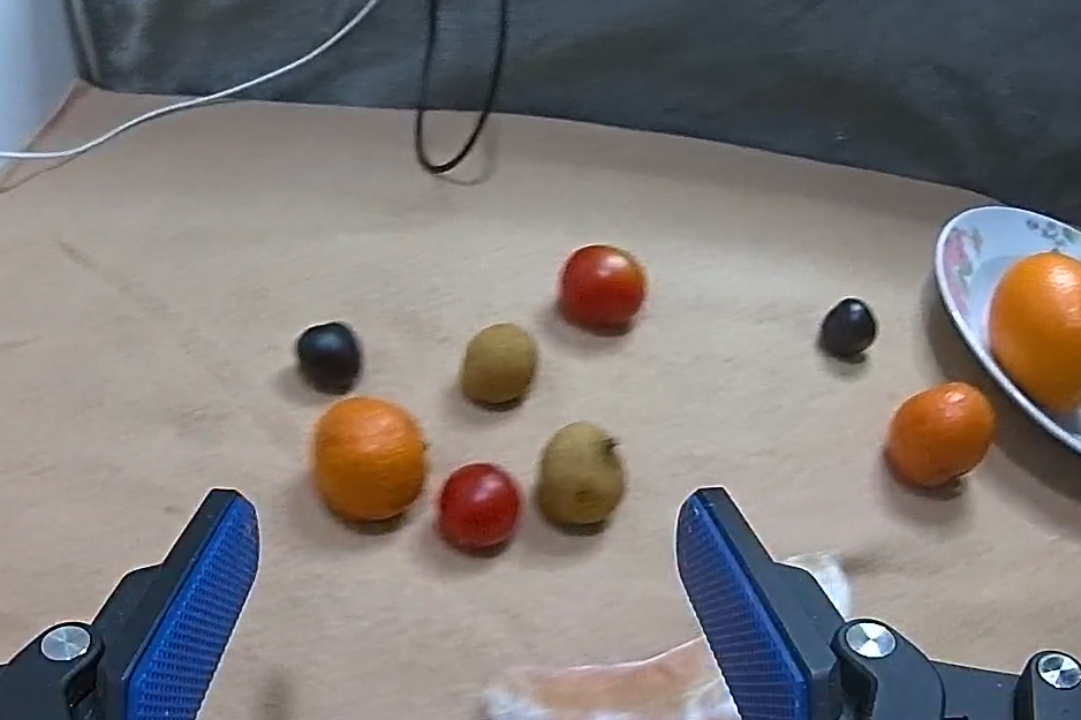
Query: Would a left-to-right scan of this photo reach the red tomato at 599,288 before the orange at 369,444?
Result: no
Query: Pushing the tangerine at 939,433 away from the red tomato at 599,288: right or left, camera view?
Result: right
